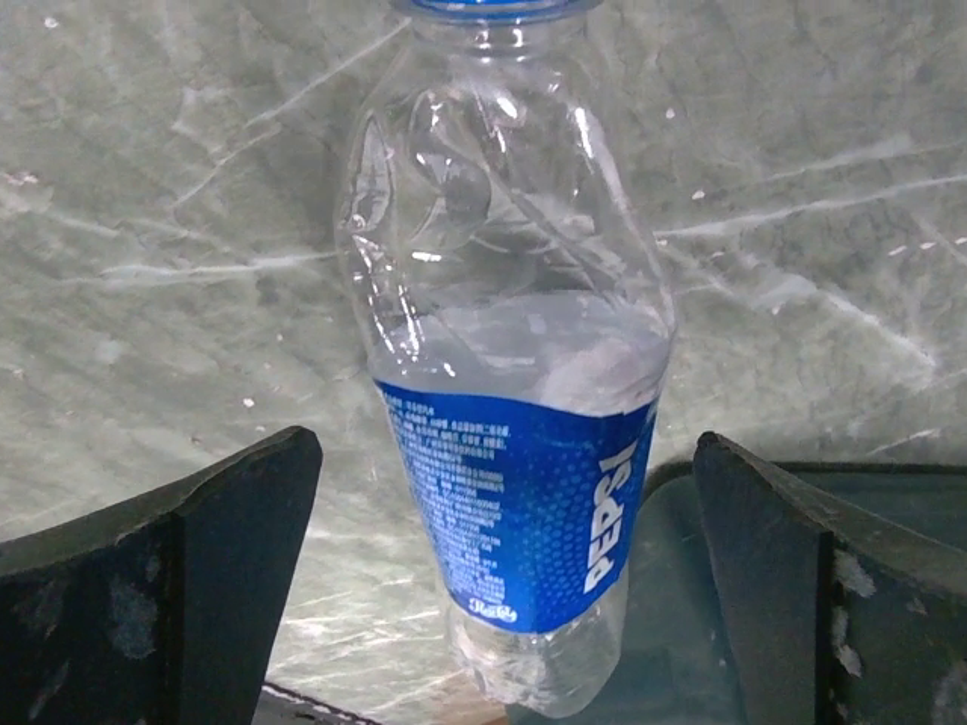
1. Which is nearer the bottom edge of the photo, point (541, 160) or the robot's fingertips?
the robot's fingertips
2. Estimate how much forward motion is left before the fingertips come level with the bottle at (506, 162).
0.038 meters
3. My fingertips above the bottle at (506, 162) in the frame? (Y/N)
N
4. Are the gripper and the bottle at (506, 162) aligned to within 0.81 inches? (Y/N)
N
